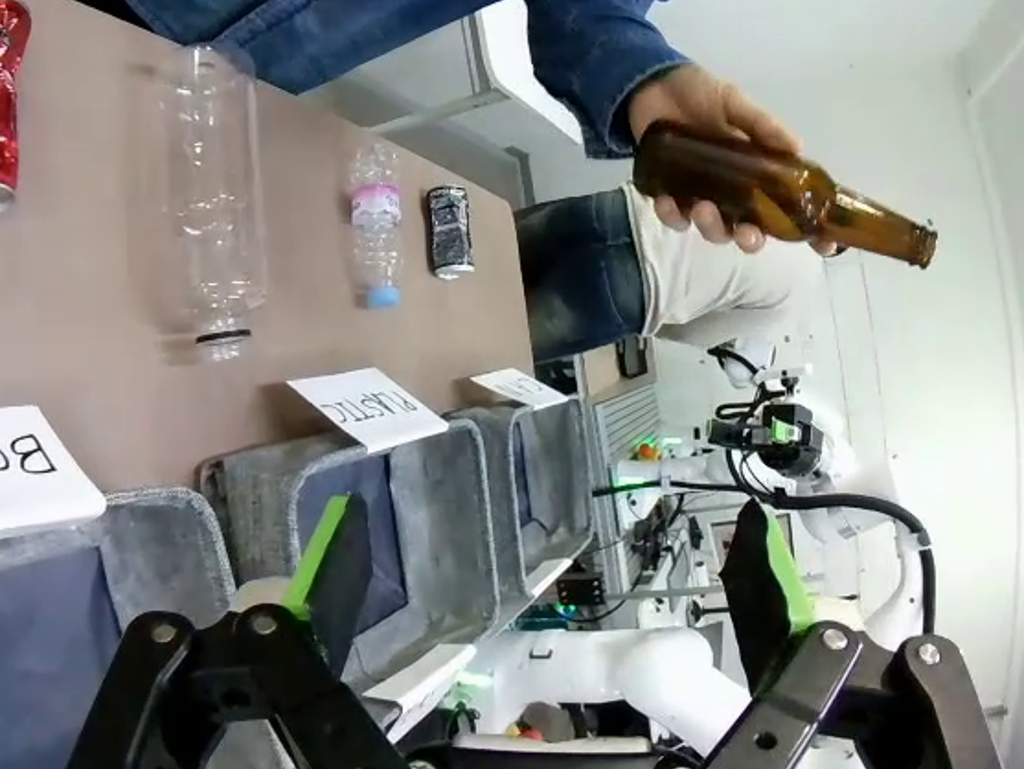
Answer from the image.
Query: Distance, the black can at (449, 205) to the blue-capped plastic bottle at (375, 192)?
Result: 0.169 metres
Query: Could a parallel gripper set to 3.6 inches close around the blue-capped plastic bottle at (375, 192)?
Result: Yes
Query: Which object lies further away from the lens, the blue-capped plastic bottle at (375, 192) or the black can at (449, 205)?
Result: The black can
